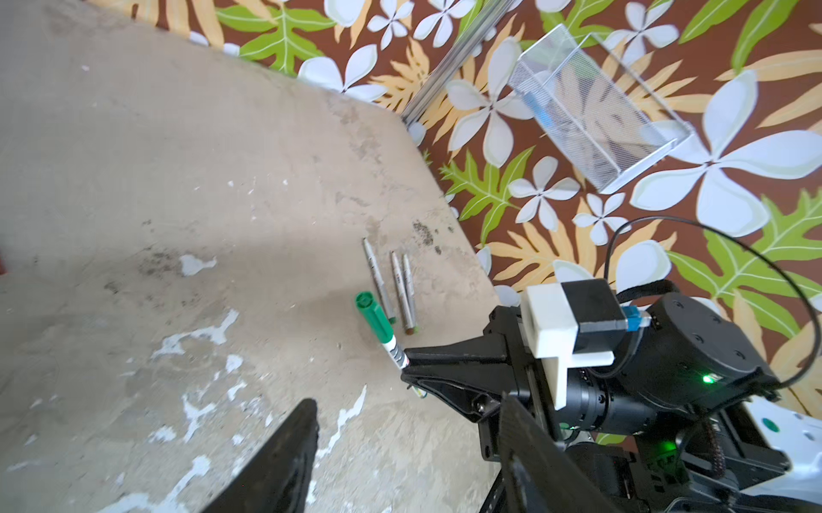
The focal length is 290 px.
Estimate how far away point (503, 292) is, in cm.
73.1
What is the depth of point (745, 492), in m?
0.237
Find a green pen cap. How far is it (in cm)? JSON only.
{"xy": [369, 307], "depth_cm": 16.8}
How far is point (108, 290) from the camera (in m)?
0.231
